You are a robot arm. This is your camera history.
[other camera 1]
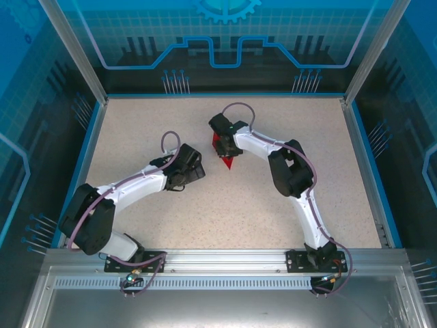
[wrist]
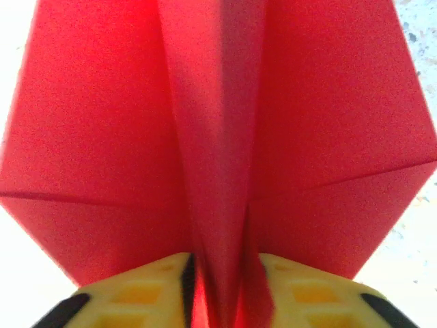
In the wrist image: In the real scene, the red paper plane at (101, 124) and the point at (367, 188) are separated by 8.6 cm, point to point.
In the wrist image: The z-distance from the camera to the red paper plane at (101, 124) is 8.2 cm.
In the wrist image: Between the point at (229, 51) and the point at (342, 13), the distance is 3.9 cm.
